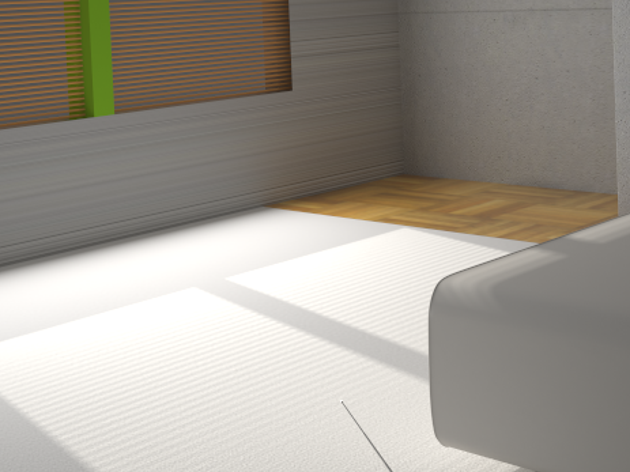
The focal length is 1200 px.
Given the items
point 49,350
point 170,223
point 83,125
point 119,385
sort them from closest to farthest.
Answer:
1. point 119,385
2. point 49,350
3. point 83,125
4. point 170,223

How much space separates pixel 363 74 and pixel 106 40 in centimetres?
214

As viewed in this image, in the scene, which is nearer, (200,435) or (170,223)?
(200,435)

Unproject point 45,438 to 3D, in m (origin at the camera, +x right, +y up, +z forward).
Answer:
(-0.79, -0.59, 3.63)

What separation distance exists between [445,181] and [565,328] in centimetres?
497

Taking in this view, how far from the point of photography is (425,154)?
26.5 feet

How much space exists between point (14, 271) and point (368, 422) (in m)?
2.62

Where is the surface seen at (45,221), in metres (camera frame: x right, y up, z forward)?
(-1.35, 0.07, 6.02)

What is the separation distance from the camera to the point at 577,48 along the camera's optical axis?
7177mm

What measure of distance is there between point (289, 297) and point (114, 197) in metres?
1.60

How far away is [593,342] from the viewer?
2.88 m

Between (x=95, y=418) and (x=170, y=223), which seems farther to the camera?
(x=170, y=223)

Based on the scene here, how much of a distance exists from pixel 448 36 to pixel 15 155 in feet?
10.4

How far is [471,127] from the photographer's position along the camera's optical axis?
7.78m

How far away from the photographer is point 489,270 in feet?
10.8

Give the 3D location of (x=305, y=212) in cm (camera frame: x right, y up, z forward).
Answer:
(-6, 13, 696)

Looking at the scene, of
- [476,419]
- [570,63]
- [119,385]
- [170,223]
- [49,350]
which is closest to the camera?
[476,419]

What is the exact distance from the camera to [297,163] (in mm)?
7392

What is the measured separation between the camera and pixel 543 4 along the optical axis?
7265 mm

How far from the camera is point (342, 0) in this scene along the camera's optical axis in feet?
24.8

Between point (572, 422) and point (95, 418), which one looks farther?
point (95, 418)

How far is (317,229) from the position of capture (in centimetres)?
650

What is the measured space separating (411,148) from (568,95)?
4.08ft
